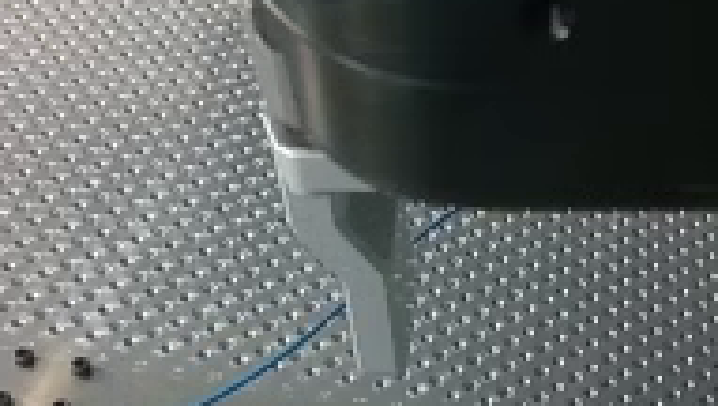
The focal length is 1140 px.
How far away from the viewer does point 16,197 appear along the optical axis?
28.66 inches

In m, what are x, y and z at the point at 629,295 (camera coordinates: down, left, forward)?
(0.058, -0.172, 0.712)

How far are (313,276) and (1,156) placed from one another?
0.213 metres

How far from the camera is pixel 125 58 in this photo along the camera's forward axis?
0.848 m

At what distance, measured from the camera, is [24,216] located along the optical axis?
2.352ft

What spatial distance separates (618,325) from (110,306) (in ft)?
0.981

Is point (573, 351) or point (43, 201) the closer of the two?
point (573, 351)

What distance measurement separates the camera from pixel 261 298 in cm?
68.1

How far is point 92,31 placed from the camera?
0.867 m

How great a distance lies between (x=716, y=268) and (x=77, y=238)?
1.322ft

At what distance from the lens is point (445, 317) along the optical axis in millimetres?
683

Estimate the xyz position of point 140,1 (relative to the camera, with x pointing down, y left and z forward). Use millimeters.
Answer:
(-148, 159, 902)

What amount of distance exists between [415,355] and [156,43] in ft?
1.107

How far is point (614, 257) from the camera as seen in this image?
73.7cm

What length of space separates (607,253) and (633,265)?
0.062 ft

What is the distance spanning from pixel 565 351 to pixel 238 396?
193 mm

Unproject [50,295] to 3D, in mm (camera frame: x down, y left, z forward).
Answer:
(53, 171, 671)

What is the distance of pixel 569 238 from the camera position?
29.39 inches

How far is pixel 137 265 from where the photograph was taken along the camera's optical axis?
694 millimetres

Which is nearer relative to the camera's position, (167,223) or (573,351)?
(573,351)
